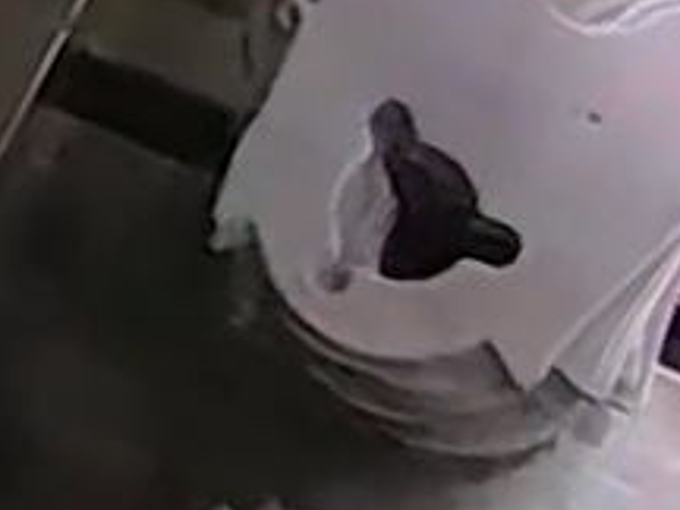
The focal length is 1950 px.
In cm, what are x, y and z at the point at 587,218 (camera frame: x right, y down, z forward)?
(6.7, -1.0, 53.0)

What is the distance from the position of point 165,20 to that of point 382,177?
7.18 inches

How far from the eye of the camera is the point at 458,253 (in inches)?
20.73

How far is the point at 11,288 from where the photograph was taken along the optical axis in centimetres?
66.3

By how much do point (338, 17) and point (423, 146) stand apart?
1.71 inches

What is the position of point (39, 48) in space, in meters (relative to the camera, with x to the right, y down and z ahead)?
(-0.103, -0.071, 0.667)

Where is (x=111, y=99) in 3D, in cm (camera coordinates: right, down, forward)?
(-7.9, -5.4, 67.5)

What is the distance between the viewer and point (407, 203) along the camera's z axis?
0.53 meters

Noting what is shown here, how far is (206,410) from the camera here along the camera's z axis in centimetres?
67.0

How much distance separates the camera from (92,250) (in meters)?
0.67

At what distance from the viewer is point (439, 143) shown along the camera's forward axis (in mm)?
532

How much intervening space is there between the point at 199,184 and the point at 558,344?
0.20 m

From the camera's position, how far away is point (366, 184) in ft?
1.73

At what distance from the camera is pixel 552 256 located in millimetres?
526

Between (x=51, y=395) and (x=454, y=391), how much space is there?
188mm

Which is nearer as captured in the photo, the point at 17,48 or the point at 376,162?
the point at 376,162

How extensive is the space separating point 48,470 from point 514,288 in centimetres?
20.7

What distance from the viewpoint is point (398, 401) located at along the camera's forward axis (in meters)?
0.53

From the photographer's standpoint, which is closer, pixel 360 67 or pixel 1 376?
pixel 360 67

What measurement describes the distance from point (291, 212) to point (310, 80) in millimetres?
38
